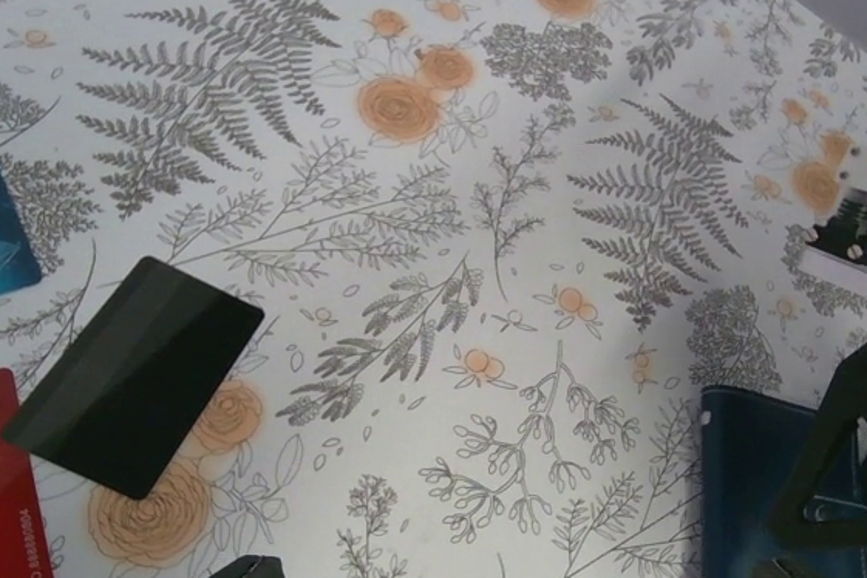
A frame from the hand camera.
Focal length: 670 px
From this view, does the black card appear wider than 12 cm? True or false?
False
The camera is staying still. Which way should the black card move so it's centred from side to side in the photo?
Right
